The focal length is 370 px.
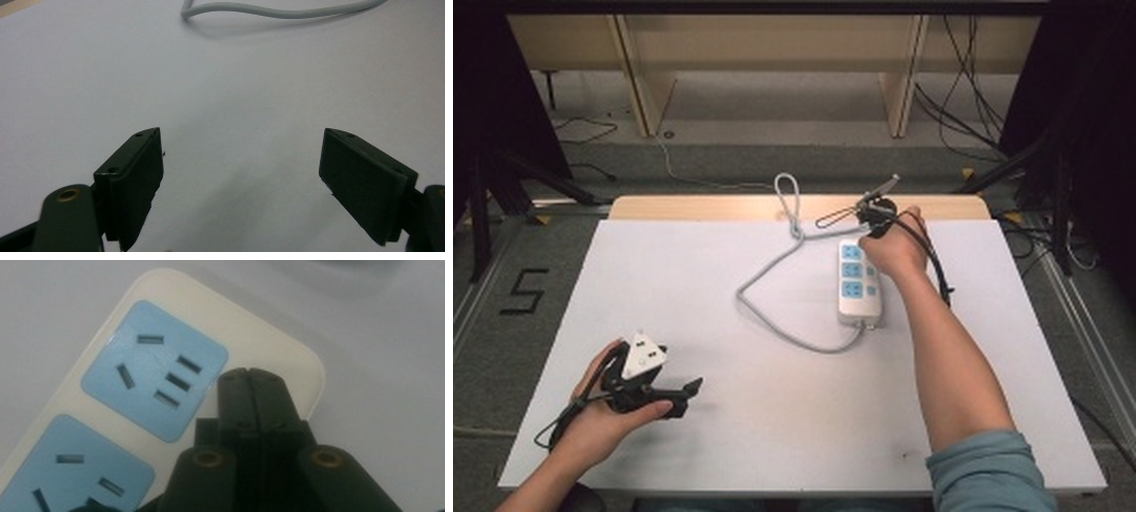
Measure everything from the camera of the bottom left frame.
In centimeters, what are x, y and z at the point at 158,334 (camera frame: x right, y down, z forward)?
(-2.0, -1.6, 11.3)

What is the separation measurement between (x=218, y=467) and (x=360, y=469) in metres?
0.026

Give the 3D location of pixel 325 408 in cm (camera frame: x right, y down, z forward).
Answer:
(4.0, 0.9, 14.5)

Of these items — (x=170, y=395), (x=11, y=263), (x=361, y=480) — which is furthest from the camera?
(x=11, y=263)

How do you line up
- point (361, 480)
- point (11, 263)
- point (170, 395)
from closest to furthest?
1. point (361, 480)
2. point (170, 395)
3. point (11, 263)

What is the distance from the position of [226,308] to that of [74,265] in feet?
0.233

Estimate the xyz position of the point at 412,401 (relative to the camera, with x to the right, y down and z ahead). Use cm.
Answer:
(7.7, 0.6, 14.9)

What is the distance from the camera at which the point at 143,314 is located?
11.4 centimetres

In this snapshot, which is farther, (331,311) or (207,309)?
(331,311)

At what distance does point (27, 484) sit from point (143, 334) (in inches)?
2.13

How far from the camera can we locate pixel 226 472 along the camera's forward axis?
0.068 meters

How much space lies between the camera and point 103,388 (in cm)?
10.8

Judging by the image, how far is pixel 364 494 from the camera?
6.2 cm

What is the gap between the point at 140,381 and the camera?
11.0 cm

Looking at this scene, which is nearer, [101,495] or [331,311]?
[101,495]

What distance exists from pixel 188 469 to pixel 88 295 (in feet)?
0.336

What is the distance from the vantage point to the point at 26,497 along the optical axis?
0.101 metres

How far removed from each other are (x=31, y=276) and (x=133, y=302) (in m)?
0.059

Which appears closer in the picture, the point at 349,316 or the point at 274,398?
the point at 274,398

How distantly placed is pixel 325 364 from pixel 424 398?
4.3cm

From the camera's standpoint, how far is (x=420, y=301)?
15.7 cm

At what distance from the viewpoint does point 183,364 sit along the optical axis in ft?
0.367

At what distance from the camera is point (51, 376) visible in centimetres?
13.7
